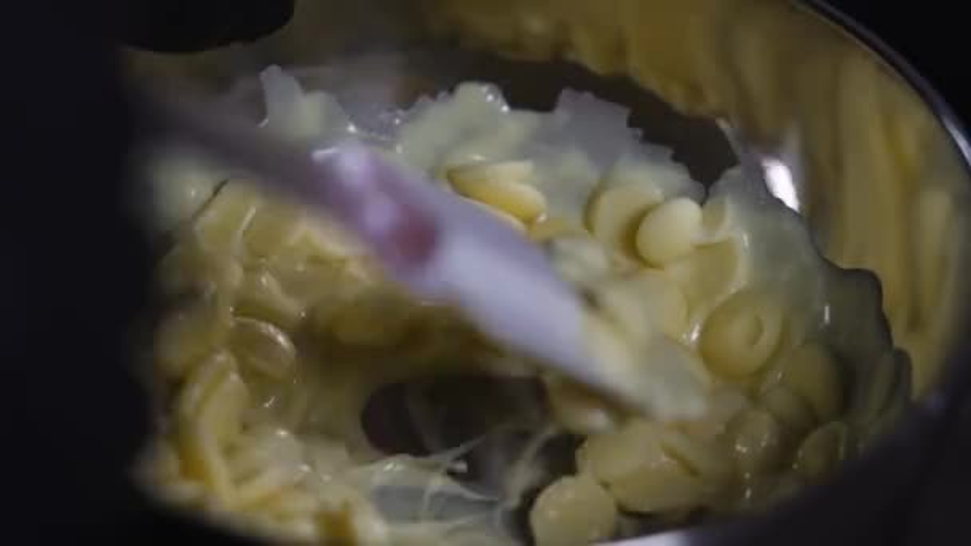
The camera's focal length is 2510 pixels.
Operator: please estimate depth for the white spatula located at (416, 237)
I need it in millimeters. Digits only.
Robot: 609
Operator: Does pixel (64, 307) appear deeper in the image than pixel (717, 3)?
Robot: no
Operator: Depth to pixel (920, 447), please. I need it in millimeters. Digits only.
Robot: 630
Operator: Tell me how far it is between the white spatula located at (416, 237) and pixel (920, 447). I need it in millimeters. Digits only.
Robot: 138
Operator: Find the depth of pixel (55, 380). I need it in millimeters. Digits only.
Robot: 546
